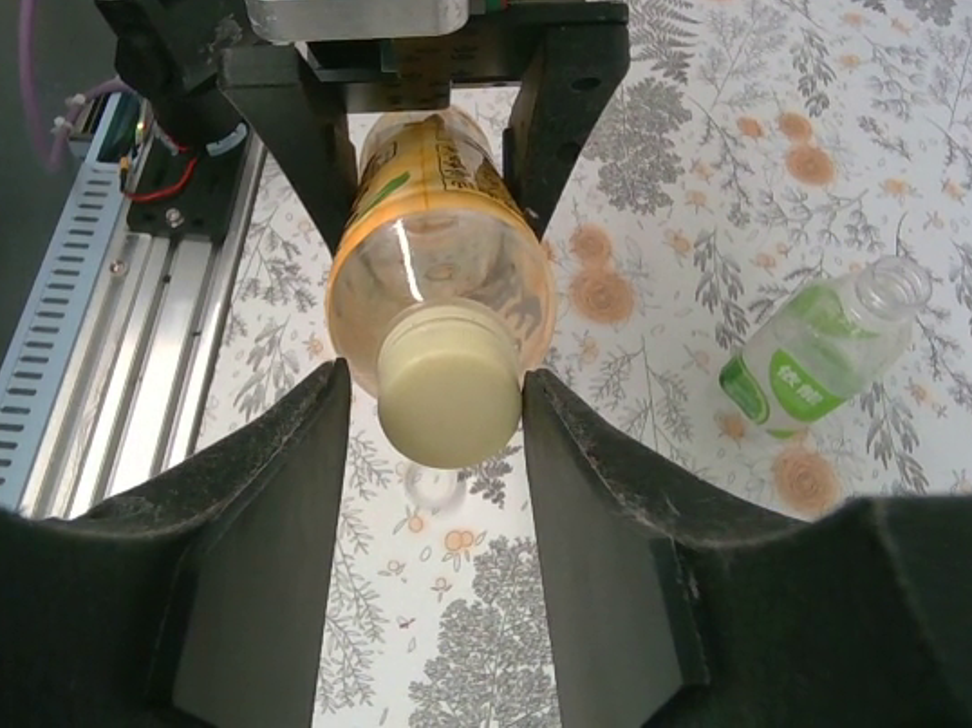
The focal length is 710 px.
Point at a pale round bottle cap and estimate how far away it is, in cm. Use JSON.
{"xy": [448, 362], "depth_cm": 14.2}
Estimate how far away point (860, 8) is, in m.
0.666
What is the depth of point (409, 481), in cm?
43.0
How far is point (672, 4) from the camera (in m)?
0.654
